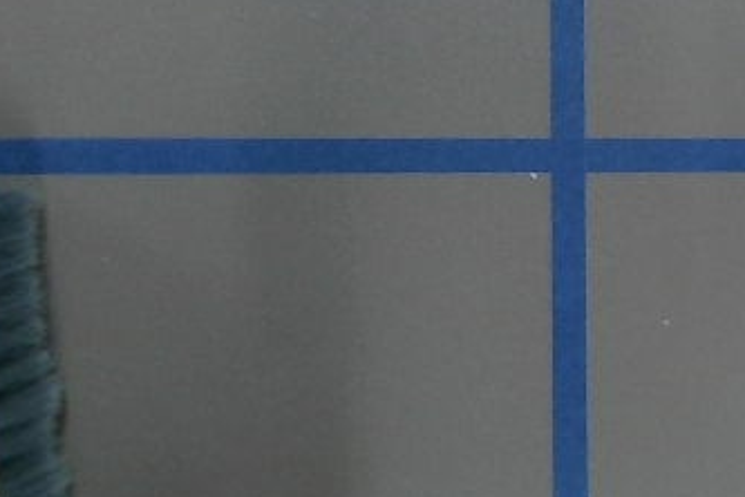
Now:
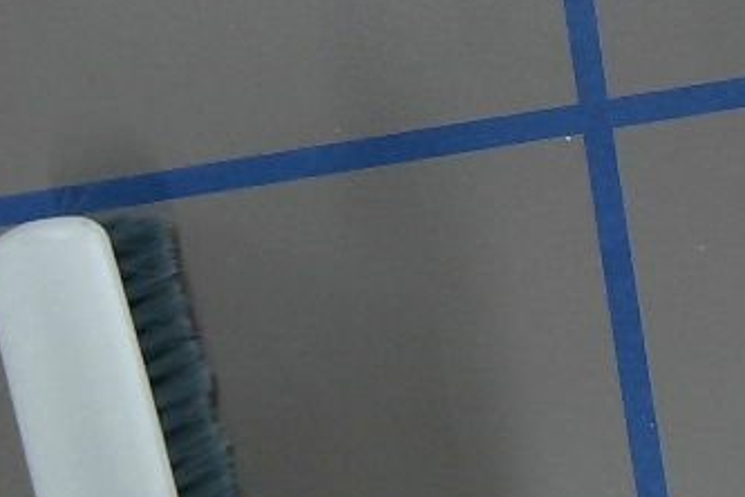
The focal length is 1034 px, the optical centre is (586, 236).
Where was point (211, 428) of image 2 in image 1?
[51, 463]
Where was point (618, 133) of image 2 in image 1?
[591, 178]
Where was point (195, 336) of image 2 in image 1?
[49, 345]
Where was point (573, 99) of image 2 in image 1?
[546, 133]
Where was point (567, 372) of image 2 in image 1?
[493, 444]
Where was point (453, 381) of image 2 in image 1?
[357, 438]
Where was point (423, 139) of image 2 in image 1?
[365, 151]
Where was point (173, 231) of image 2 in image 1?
[40, 213]
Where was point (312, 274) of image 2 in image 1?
[205, 289]
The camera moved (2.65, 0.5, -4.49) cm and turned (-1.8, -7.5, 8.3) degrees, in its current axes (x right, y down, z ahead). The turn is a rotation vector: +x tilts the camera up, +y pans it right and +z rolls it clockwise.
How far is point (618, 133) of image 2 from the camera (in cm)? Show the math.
Match in image 1: (591, 178)
Lens distortion: small
Corrected for the turn = (591, 178) rotated by (1.8, 7.5, -8.3) degrees = (716, 135)
Shift in x = 716 - 618 = 98 px
Pixels from centre = 716 - 586 = 130 px
Depth = (focal length * move right - pixels from centre * move ahead) / shift = (1034 * 2.65 - 130 * (-4.49)) / 98 = (2740.1 - (-583.7)) / 98 = 3323.8 / 98 = 33.9 cm
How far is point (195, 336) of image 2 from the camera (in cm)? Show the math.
Match in image 1: (49, 345)
Lens distortion: small
Corrected for the turn = (49, 345) rotated by (1.8, 7.5, -8.3) degrees = (229, 370)
Shift in x = 229 - 195 = 34 px
Pixels from centre = 229 - 586 = -357 px
Depth = (focal length * move right - pixels from centre * move ahead) / shift = (1034 * 2.65 - (-357) * (-4.49)) / 34 = (2740.1 - 1602.93) / 34 = 1137.17 / 34 = 33.4 cm
